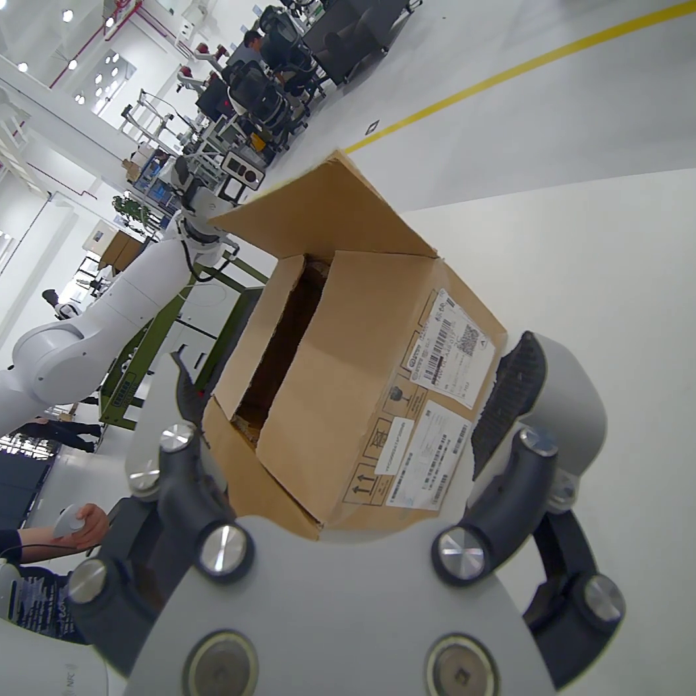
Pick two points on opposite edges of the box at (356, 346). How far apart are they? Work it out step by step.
Physical size ~ 34.9 cm
Endpoints: (239, 342), (501, 351)
Size in pixels = sqrt((501 - 239)**2 + (351 - 342)**2) = 262 px
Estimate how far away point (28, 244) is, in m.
4.737
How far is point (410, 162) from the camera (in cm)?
184.6
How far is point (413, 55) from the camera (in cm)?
257.6
